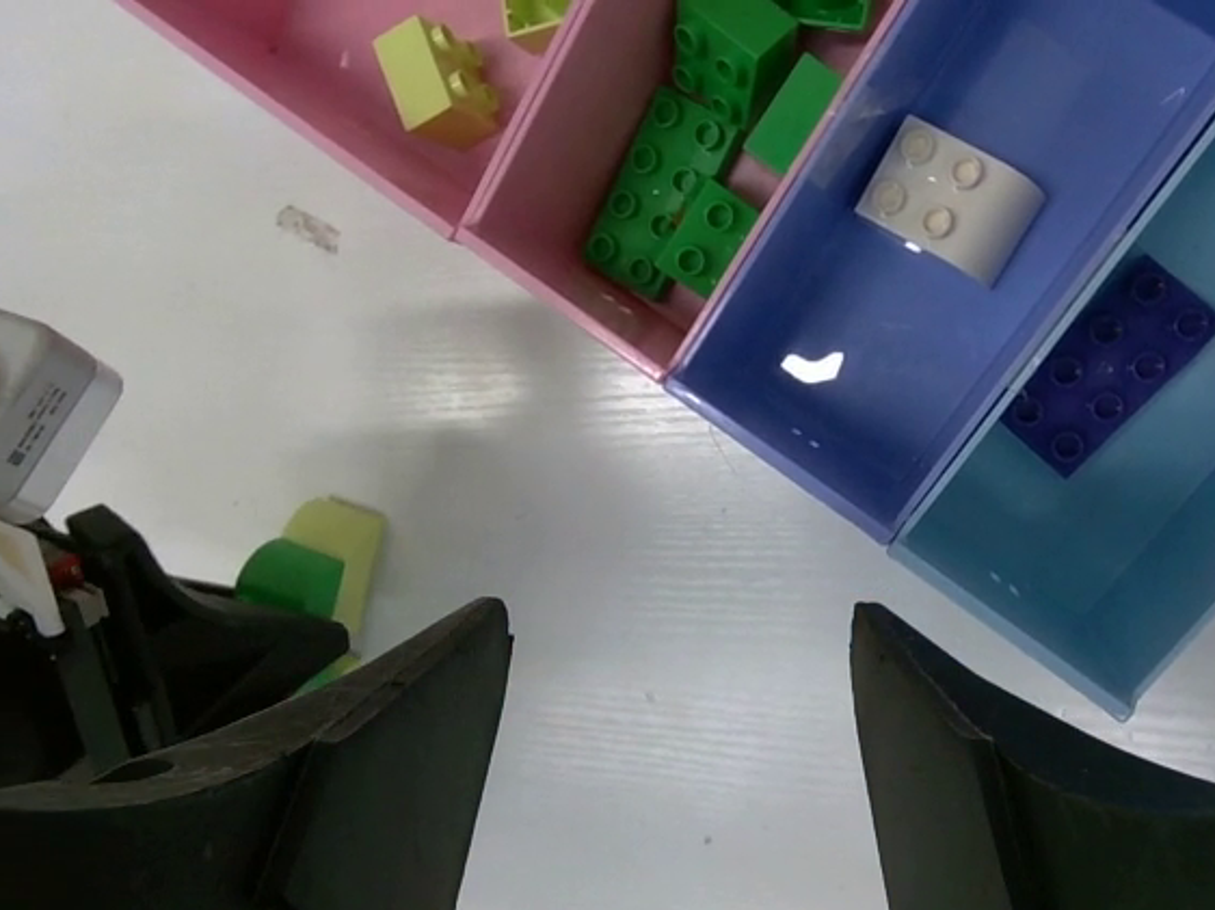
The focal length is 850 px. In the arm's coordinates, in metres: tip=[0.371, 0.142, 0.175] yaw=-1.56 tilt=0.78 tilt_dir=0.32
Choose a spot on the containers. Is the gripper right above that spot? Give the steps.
Containers: at (1036, 327)
Where the gripper would land: (824, 507)
Error right in the image ≈ 0.063 m
Error up in the image ≈ 0.056 m
Image right, in the arm's axes = (cos(yaw), sin(yaw)) = (cos(-1.56), sin(-1.56)) = (0.011, -1.000)
Image up, in the arm's axes = (-sin(yaw), cos(yaw)) = (1.000, 0.011)
Move = error right × image right + error up × image up = 0.063 × (0.011, -1.000) + 0.056 × (1.000, 0.011) = (0.057, -0.062) m
Target = tip + move = (0.371, 0.142) + (0.057, -0.062) = (0.428, 0.080) m
Distance to move = √(0.057² + (-0.062)²) = 0.084 m
Lined up (within 0.02 m)? 0.084 ≥ 0.02, so no
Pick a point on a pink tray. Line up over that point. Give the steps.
Pink tray: at (573, 305)
Where the gripper would land: (824, 507)
Error right in the image ≈ -0.056 m
Error up in the image ≈ 0.064 m
Image right, in the arm's axes = (cos(yaw), sin(yaw)) = (cos(-1.56), sin(-1.56)) = (0.011, -1.000)
Image up, in the arm's axes = (-sin(yaw), cos(yaw)) = (1.000, 0.011)
Move = error right × image right + error up × image up = -0.056 × (0.011, -1.000) + 0.064 × (1.000, 0.011) = (0.063, 0.057) m
Target = tip + move = (0.371, 0.142) + (0.063, 0.057) = (0.434, 0.199) m
Distance to move = √(0.063² + 0.057²) = 0.085 m
Lined up to begin with (within 0.02 m)? 0.085 ≥ 0.02, so no
